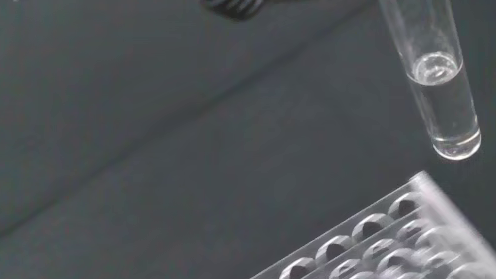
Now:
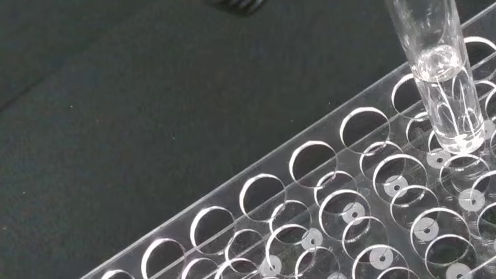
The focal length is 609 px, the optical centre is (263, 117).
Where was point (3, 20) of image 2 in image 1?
[16, 152]
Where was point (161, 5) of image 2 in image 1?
[151, 152]
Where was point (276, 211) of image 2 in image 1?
out of view
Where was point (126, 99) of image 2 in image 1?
[117, 229]
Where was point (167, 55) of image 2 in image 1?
[153, 194]
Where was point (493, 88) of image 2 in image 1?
[396, 245]
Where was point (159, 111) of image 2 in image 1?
[144, 241]
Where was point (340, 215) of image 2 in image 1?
out of view
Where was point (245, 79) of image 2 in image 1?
[215, 219]
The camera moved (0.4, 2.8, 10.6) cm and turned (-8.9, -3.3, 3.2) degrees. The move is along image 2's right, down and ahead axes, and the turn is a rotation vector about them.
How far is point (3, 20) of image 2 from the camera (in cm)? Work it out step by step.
Match in image 1: (16, 152)
Lens distortion: small
Corrected for the turn = (16, 152) rotated by (8.9, 3.3, -3.2) degrees = (55, 70)
Shift in x = 55 - 3 = 52 px
Pixels from centre = 55 - 263 = -208 px
Depth = (focal length * move right - pixels from centre * move ahead) / shift = (609 * 0.4 - (-208) * 10.6) / 52 = (243.6 - (-2204.8)) / 52 = 2448.4 / 52 = 47.1 cm
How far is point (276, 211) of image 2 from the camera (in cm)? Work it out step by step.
Match in image 1: out of view, so can't triangulate
Estimated depth ~ 28.3 cm
